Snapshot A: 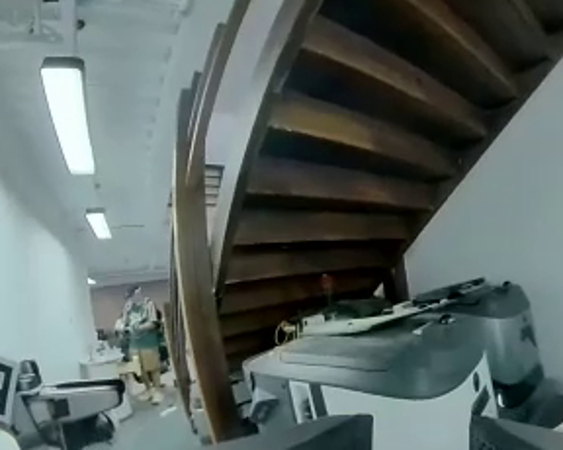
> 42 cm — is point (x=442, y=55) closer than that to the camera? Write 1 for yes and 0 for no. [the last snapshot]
0
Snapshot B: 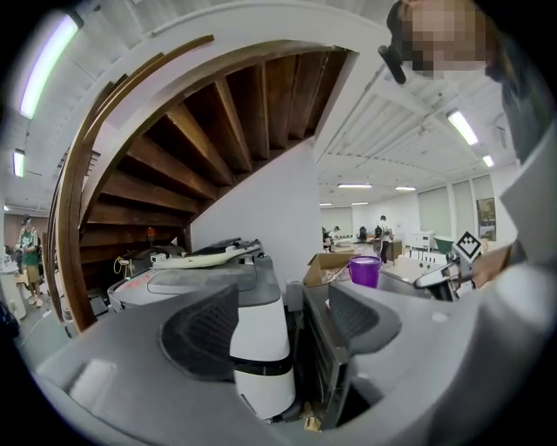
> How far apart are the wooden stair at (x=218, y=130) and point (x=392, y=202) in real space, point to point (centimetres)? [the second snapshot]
That's roughly 691.7 cm.
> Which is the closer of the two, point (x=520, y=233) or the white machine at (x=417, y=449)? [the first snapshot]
Looks like the white machine at (x=417, y=449).
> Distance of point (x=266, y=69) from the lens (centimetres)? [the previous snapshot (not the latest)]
Estimated at 94.2 cm.
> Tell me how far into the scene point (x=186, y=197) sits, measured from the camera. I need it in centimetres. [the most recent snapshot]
Point (x=186, y=197) sits about 121.4 cm away.
